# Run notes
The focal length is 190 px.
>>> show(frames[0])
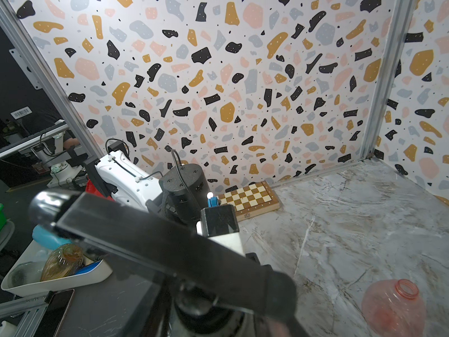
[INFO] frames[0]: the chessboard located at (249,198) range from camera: 0.707 metres
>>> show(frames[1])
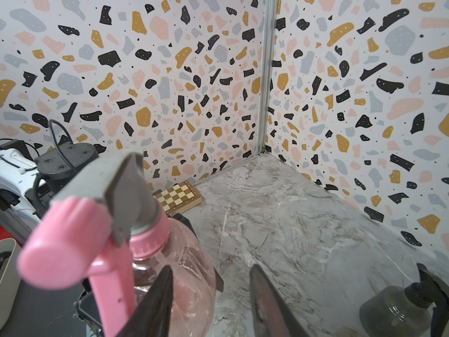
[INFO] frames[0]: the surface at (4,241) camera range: 0.923 metres
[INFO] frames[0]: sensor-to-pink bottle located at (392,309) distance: 0.363 metres
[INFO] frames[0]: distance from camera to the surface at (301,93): 0.677 metres
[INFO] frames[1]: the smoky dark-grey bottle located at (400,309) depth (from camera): 0.366 metres
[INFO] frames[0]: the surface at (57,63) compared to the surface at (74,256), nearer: the surface at (57,63)
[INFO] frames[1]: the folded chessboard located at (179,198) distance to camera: 0.720 metres
